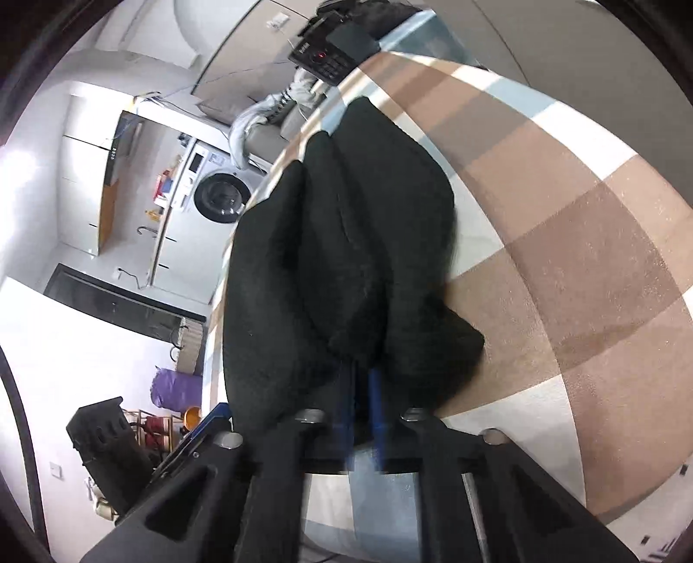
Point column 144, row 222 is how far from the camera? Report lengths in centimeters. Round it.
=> 223
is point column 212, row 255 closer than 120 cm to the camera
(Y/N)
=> N
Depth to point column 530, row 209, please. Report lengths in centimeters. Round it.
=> 11
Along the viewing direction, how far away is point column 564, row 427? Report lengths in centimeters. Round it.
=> 7
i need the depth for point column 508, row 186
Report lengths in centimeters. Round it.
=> 12
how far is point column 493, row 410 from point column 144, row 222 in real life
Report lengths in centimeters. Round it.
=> 346
